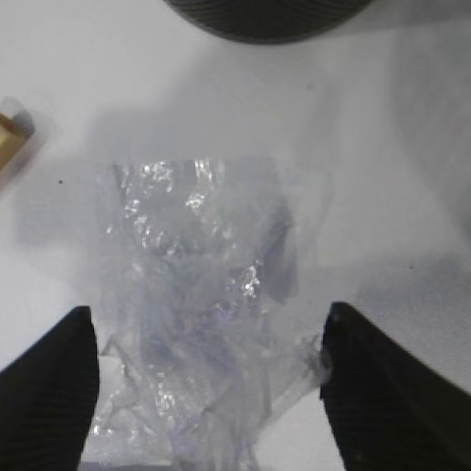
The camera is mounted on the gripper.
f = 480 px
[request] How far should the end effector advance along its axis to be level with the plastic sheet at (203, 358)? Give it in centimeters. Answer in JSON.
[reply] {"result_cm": 1.3}
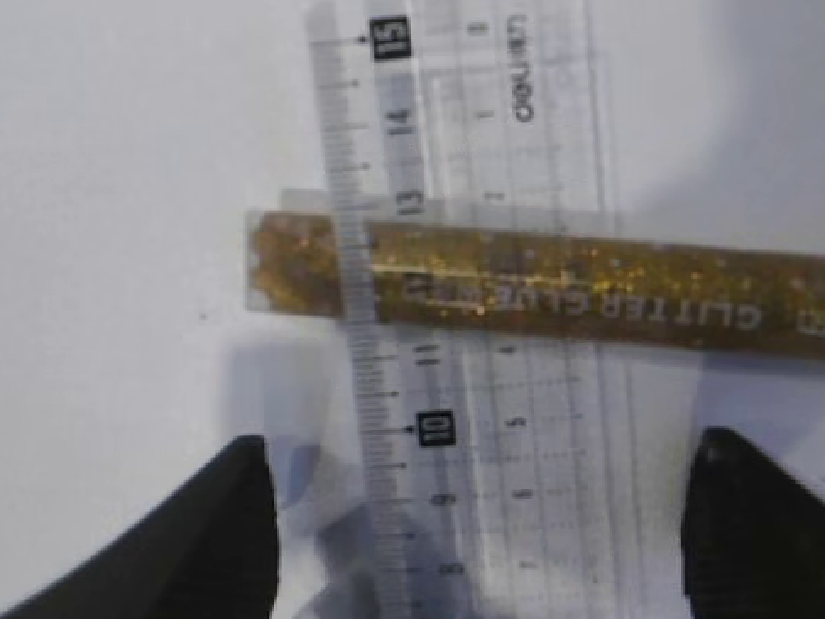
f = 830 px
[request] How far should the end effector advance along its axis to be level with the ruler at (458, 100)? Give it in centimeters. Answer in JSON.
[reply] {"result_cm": 0.8}
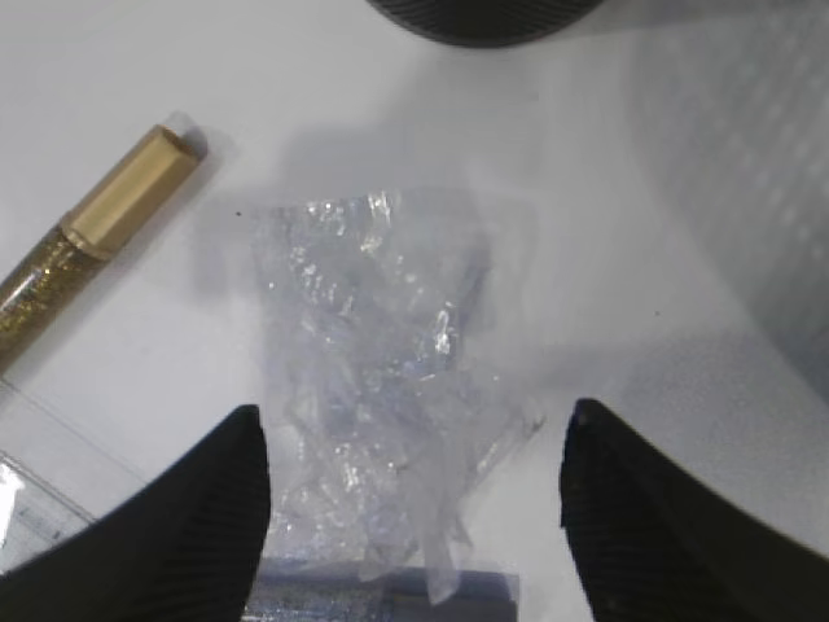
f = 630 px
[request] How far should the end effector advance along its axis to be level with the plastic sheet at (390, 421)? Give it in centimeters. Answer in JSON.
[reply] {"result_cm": 3.1}
